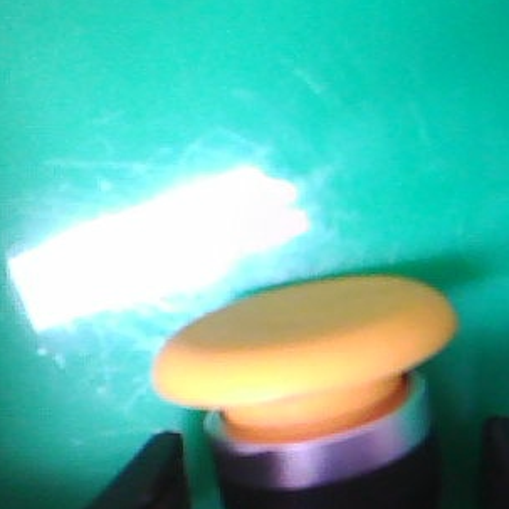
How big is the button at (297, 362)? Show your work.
Physical size ≈ 3.8 cm
Opposite edges: (156, 389), (452, 333)
Size in pixels = √((452 - 156)² + (389 - 333)²) = 301 px
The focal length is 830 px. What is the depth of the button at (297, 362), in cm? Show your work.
Depth = focal length × physical size / size in pixels = 830 × 3.8 / 301 = 10.5 cm
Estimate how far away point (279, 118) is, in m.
0.120
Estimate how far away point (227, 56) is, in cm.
11.9
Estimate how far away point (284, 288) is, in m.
0.121
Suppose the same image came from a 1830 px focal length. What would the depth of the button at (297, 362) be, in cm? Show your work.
Depth = focal length × physical size / size in pixels = 1830 × 3.8 / 301 = 23.1 cm
